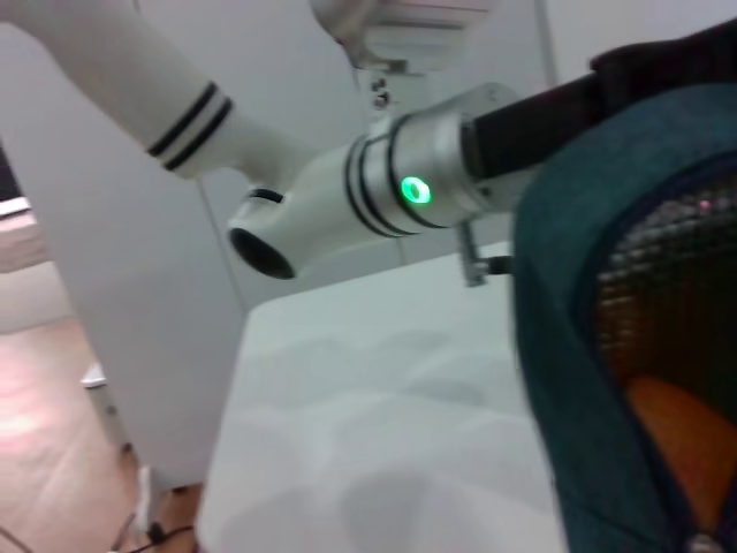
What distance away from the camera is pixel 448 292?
662 millimetres

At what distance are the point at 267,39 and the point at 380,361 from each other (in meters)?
0.764

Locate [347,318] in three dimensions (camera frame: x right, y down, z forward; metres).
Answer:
(-0.027, 0.037, 0.649)

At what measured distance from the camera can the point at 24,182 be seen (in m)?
1.234

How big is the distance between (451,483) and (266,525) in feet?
0.339

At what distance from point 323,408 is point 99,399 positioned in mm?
1387

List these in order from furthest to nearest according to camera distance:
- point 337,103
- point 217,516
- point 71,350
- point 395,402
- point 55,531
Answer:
1. point 71,350
2. point 55,531
3. point 337,103
4. point 395,402
5. point 217,516

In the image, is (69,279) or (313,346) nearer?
(313,346)

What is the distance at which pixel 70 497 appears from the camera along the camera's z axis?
169.7cm

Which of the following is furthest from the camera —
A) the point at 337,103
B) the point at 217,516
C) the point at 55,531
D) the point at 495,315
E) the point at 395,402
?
the point at 55,531

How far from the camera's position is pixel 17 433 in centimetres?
206.4

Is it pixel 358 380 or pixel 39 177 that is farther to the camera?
pixel 39 177

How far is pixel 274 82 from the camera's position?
115.9 centimetres

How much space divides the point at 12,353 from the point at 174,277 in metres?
1.786

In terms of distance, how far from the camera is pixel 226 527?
0.387 m

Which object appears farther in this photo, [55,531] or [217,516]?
[55,531]

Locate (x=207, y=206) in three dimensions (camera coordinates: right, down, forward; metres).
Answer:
(-0.302, -0.129, 1.256)

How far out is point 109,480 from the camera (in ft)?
5.685

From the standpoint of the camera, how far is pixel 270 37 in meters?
1.135

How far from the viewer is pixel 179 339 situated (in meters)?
1.350

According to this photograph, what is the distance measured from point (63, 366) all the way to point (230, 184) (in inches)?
62.07

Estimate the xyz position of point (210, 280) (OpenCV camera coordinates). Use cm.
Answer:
(-31.1, 0.3, 131.0)

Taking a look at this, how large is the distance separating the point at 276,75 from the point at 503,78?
38.3 cm
